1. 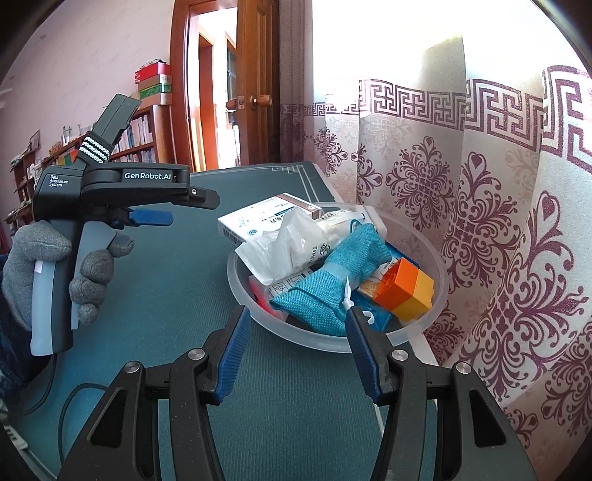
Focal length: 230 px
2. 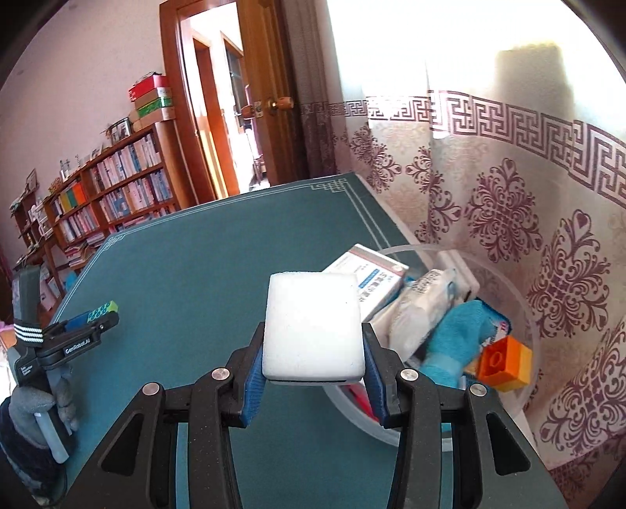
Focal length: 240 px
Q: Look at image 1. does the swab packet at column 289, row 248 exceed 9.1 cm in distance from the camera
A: Yes
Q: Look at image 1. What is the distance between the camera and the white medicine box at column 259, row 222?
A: 23.0 cm
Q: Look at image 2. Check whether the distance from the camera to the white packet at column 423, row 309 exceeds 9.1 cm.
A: Yes
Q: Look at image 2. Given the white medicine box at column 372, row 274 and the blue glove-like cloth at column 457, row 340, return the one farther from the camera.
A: The white medicine box
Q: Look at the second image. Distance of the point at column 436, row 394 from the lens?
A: 6.3 cm
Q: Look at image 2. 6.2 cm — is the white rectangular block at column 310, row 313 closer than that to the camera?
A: No
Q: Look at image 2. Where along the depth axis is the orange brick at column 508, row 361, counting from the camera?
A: 12.3 cm
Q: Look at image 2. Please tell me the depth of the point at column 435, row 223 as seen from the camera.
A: 27.8 cm
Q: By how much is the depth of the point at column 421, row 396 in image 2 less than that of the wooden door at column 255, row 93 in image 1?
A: 69.2 cm
